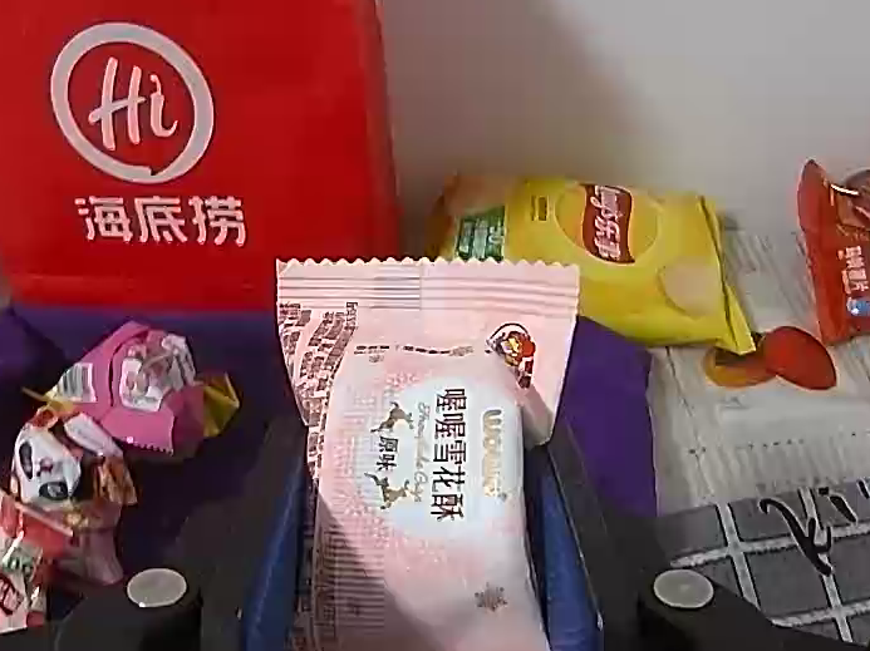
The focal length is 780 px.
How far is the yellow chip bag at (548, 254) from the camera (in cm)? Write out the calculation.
True span ~ 16.6 cm
Edges: (432, 241), (725, 276)
Span in the image = sqrt((725 - 432)**2 + (276 - 241)**2) = 295 px
Depth = focal length * true span / span in the image = 780 * 16.6 / 295 = 43.9 cm
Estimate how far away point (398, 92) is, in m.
0.459
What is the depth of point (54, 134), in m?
0.347
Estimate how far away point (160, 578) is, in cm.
7.7
